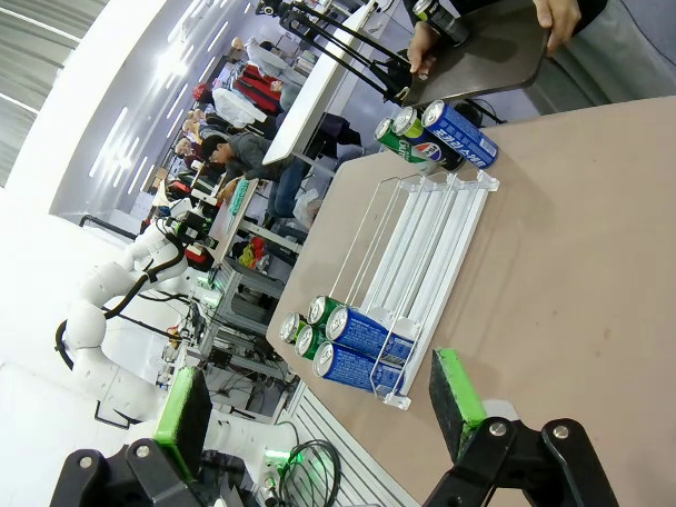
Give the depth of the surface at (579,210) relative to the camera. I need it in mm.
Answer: 442 millimetres
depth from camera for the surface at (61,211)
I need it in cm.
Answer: 339.4 centimetres
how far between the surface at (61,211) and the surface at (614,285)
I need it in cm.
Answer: 433.2 centimetres
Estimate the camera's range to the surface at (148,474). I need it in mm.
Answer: 79 millimetres
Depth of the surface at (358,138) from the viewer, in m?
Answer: 3.494 metres
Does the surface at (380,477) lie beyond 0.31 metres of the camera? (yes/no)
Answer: yes
